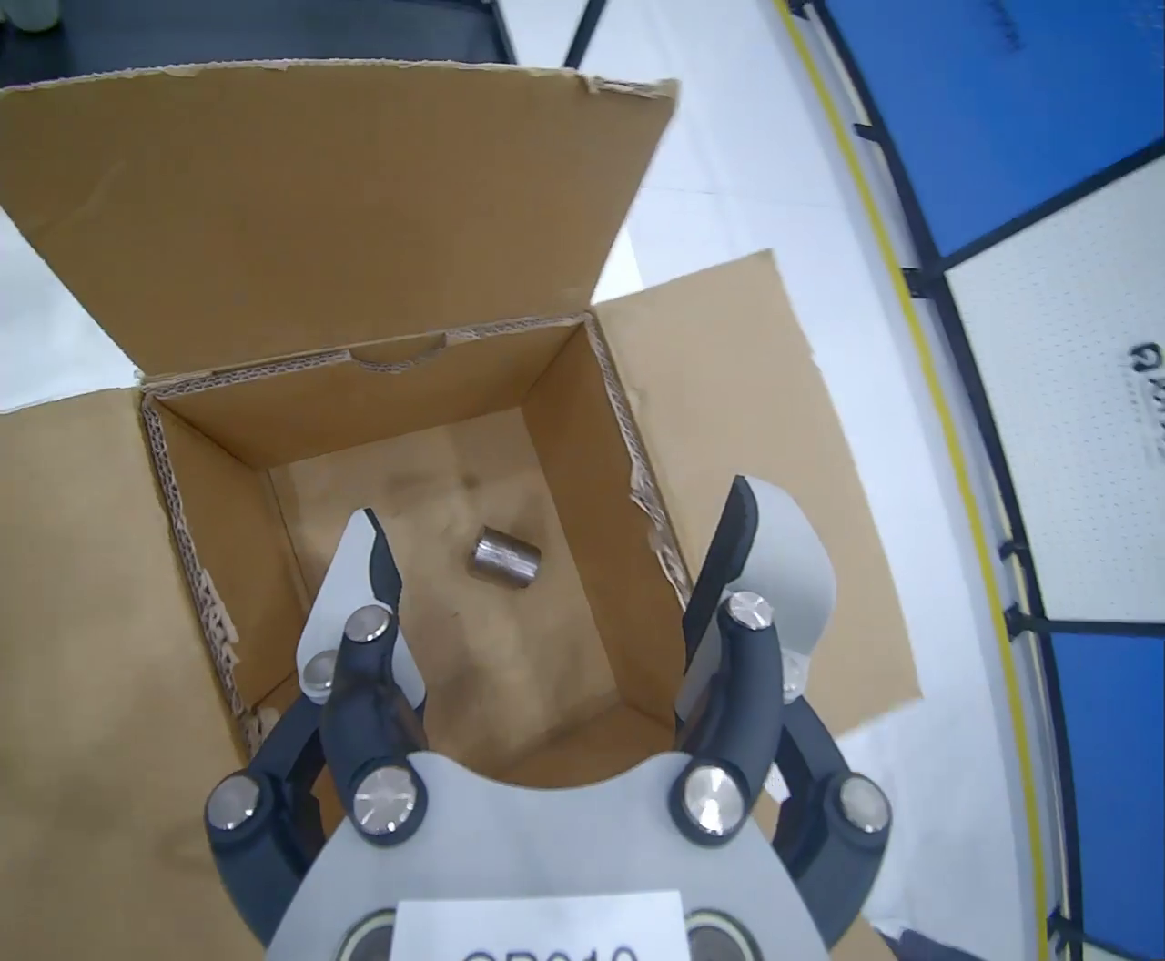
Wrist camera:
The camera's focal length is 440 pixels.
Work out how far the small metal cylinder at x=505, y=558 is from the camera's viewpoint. Around 35.6 centimetres.
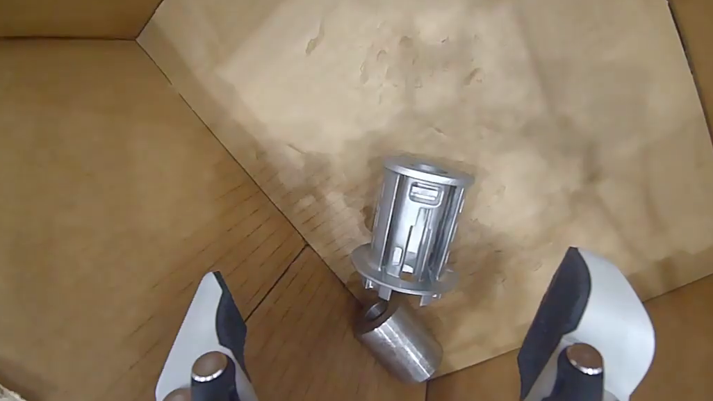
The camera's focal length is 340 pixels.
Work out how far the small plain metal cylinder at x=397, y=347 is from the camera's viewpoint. Around 20.0 centimetres.
